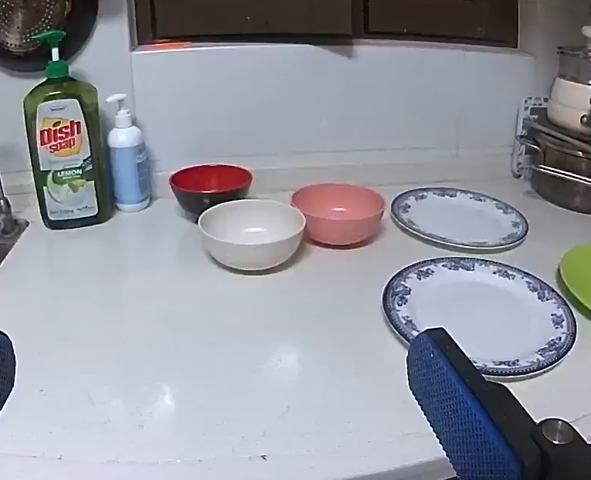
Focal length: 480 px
Operator: Tell me the distance between the spot at pixel (x=314, y=234) and the spot at pixel (x=130, y=371). (Unit: centimetres)
Robot: ~28.3 cm
Operator: Tell me the distance between the spot at pixel (x=412, y=227) and the spot at pixel (x=436, y=149). (Unit: centimetres)
Robot: ~24.7 cm
Operator: Tell me the distance between the spot at pixel (x=503, y=437) and the spot at pixel (x=294, y=270). (Unit: centimetres)
Robot: ~47.2 cm
Operator: The spot at pixel (x=130, y=371) — depth (centimetres)?
Robot: ~37.7 cm
Operator: Camera distance of the spot at pixel (x=294, y=270) (centimetres)?
Robot: ~54.5 cm
Operator: What's the depth of the spot at pixel (x=239, y=12) in this frame (centimetres)?
Robot: ~66.3 cm
Operator: Could you estimate how far the spot at pixel (x=314, y=234) is from the camera (centimetres)?
Robot: ~57.8 cm
Operator: From this vantage point, how far off is the spot at pixel (x=436, y=149) (centimetres)?
Robot: ~81.3 cm
